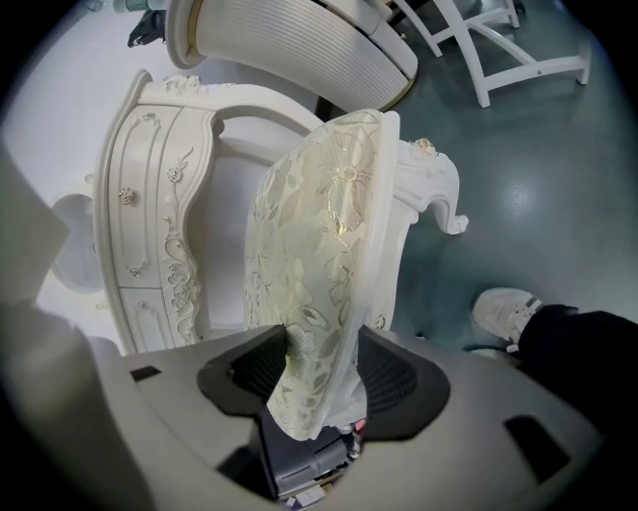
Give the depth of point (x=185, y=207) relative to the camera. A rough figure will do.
26 cm.
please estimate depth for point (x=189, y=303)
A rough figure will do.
About 30 cm.
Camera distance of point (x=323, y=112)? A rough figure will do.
The camera is 76 cm from point (x=323, y=112).
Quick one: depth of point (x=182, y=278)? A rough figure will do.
It's 29 cm away.
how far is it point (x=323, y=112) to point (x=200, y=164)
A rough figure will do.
Roughly 92 cm.
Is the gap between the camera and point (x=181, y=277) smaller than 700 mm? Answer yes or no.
Yes.
